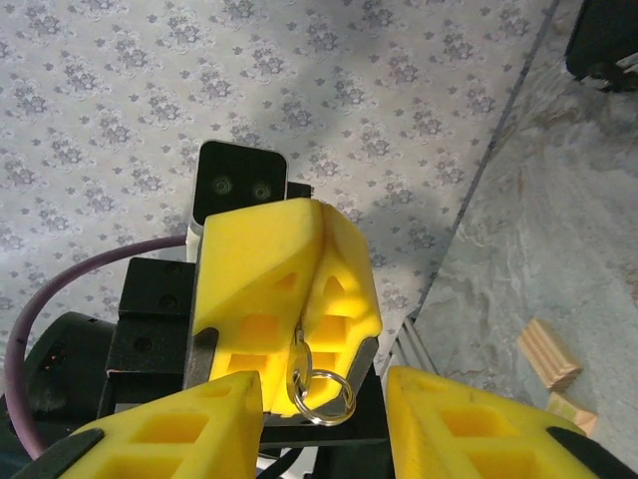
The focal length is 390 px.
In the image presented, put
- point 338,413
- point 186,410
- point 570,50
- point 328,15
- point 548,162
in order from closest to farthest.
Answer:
1. point 186,410
2. point 338,413
3. point 570,50
4. point 548,162
5. point 328,15

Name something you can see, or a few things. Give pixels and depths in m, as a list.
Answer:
- key [302, 351]: 0.098 m

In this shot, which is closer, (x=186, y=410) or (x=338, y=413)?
(x=186, y=410)

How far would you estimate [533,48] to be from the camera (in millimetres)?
581

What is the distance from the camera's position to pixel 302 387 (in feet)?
0.334

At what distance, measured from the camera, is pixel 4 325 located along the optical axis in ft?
2.232

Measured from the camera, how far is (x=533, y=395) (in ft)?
1.110

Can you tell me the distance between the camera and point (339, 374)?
4.29 inches

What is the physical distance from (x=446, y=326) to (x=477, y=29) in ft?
1.439

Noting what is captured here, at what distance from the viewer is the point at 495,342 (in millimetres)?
416

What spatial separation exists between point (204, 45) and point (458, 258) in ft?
1.599

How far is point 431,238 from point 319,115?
0.271 meters

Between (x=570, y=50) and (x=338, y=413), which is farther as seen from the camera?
(x=570, y=50)

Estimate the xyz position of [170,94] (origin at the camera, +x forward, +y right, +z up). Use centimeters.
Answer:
(58.8, -22.7, 22.1)

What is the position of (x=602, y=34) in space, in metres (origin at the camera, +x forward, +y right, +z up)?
(0.303, 0.222, 0.162)

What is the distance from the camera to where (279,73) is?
22.98 inches

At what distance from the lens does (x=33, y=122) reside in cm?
59.3

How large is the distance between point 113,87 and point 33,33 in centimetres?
12.7
